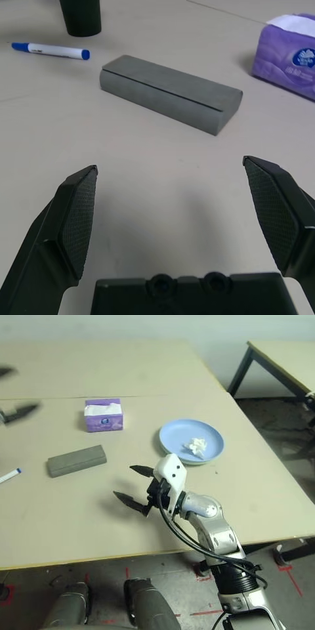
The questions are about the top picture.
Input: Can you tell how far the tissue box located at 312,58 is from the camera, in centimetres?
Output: 28.4
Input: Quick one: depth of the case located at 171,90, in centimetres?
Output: 27.1
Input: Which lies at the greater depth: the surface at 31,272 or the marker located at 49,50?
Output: marker located at 49,50
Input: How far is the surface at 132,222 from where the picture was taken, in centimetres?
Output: 19.2
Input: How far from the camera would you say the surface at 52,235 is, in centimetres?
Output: 8.0
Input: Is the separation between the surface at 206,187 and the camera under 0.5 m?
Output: Yes
